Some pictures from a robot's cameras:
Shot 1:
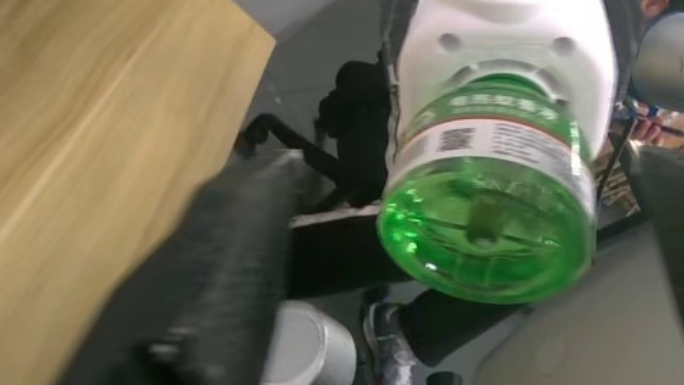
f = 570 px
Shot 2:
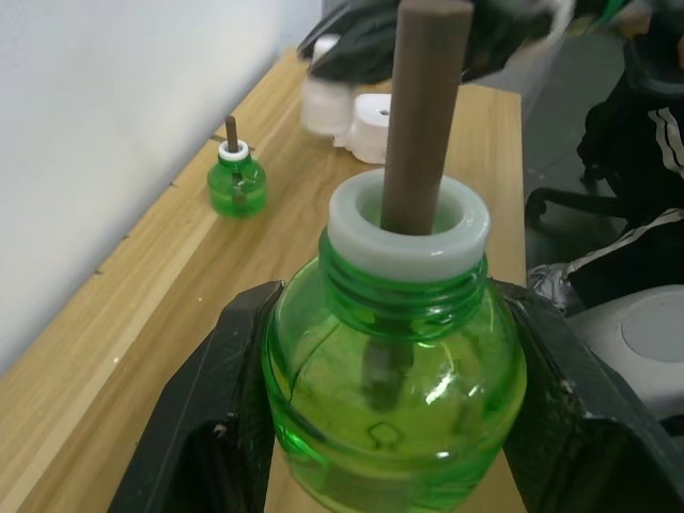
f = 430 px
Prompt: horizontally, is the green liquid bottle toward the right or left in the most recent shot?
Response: left

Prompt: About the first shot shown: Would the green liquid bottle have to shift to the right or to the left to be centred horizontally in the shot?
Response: left

